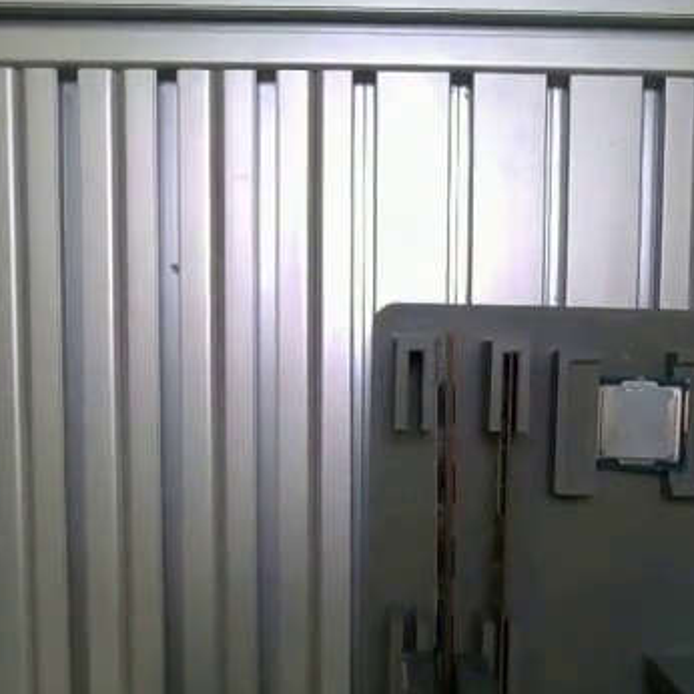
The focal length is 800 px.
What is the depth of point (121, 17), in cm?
31.7
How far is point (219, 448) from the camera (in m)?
0.326
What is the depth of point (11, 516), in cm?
32.6
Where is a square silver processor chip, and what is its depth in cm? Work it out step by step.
Position in the image: (640, 412)
Edge pixels: (642, 380), (642, 468)
Span in pixels = 468 − 380 = 88 px
Actual span ≈ 3.5 cm
Distance from the camera = focal length × actual span ÷ span in pixels = 800 × 3.5 ÷ 88 = 31.8 cm
